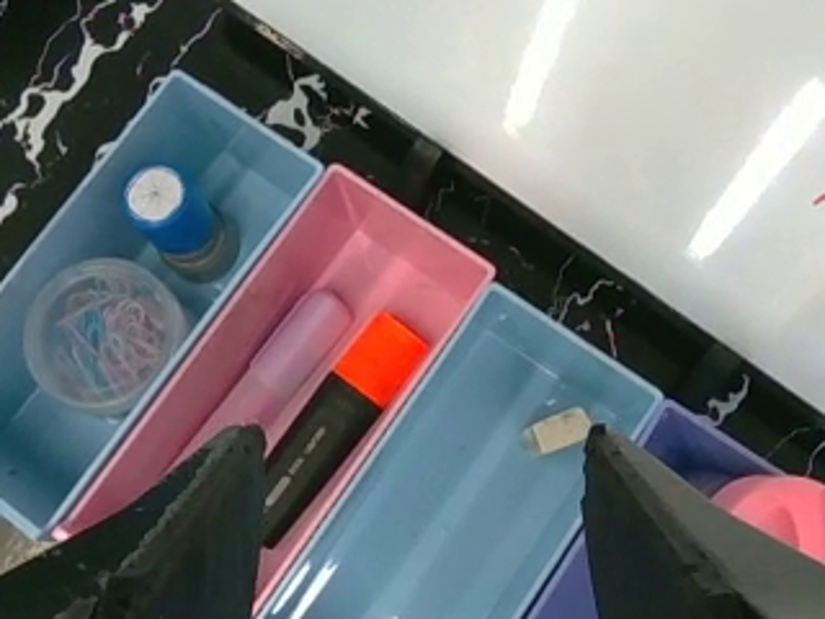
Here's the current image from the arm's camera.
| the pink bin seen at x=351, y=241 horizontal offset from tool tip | left by 3.0 cm |
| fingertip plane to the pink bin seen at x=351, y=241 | 22.9 cm |
